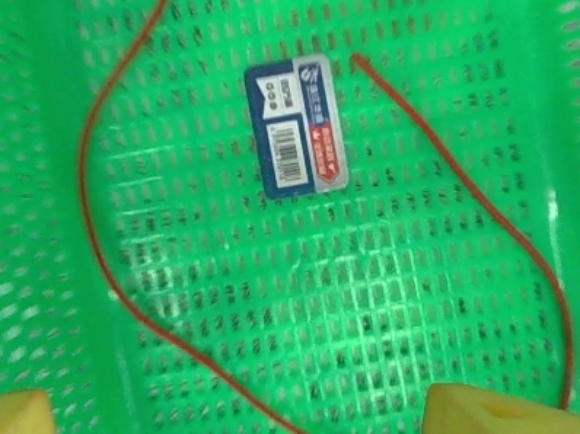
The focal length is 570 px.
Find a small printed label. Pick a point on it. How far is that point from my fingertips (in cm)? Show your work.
Where the fingertips would meet: at (240, 414), depth: about 9.3 cm
Small printed label: at (292, 96), depth: about 22.9 cm
Ahead = object depth - fingertip depth = 22.9 - 9.3 = 13.6 cm
Right of the fingertips: about 2.3 cm
Down from the fingertips: about -7.6 cm
Straight-line distance = sqrt(ahead^2 + right^2 + down^2) = sqrt(13.6^2 + 2.3^2 + (-7.6)^2) = 15.7 cm
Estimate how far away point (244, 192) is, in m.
0.23
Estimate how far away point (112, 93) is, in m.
0.23
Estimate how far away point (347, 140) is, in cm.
23.2
